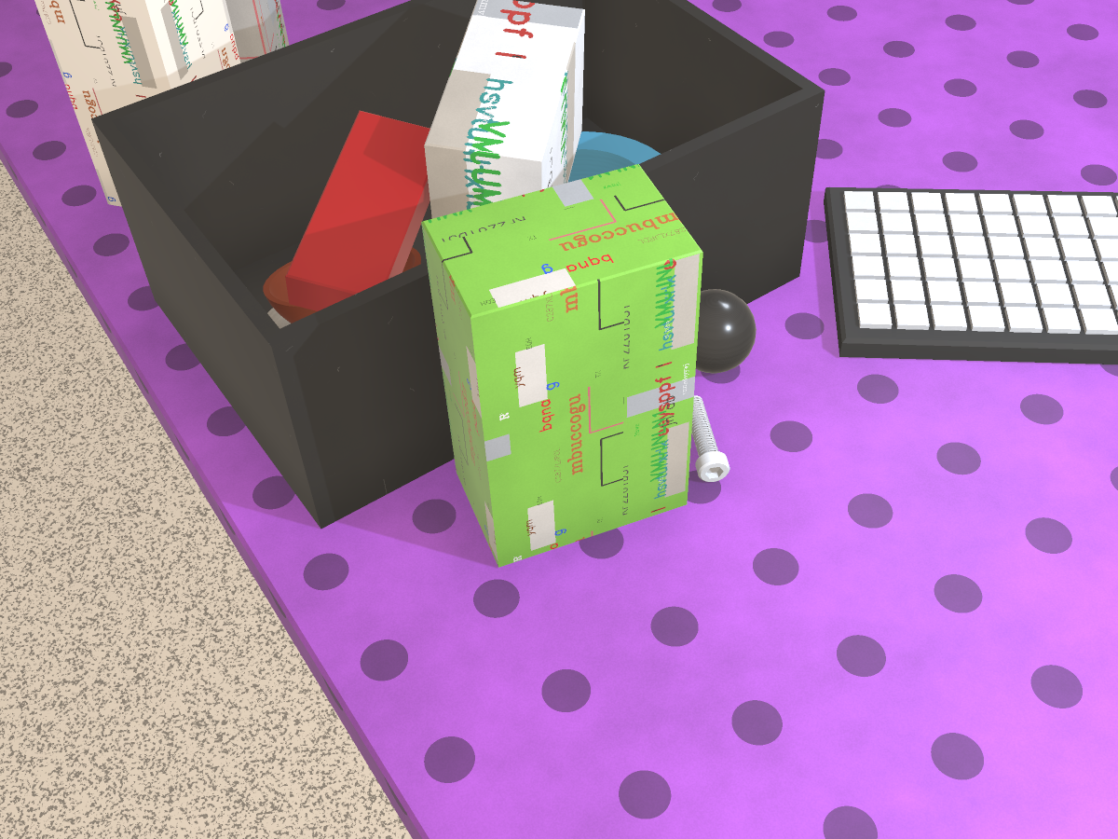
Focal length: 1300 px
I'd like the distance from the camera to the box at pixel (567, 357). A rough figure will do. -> 513 millimeters
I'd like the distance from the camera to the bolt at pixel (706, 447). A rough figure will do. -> 624 millimeters
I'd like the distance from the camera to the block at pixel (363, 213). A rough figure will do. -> 608 millimeters
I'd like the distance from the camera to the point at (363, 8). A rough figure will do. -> 933 millimeters
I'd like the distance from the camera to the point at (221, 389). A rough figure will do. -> 673 millimeters
